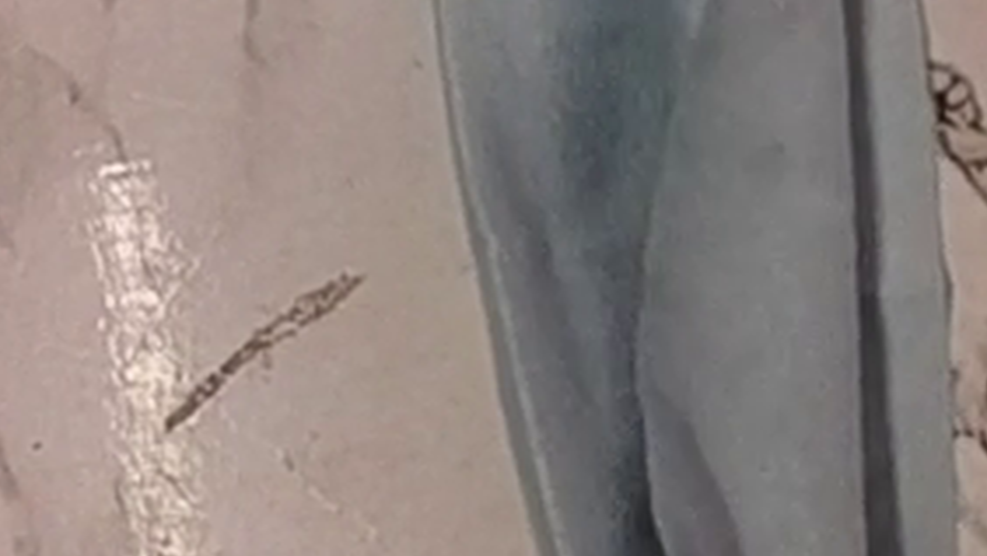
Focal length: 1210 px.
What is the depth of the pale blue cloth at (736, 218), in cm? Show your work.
Real size ~ 5.3 cm
Edge pixels: (477, 255), (934, 190)
Size in the image = sqrt((934 - 477)**2 + (255 - 190)**2) = 462 px
Distance = focal length * real size / size in the image = 1210 * 5.3 / 462 = 13.9 cm
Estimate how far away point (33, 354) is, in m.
0.136
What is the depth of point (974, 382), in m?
0.130
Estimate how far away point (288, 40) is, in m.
0.146
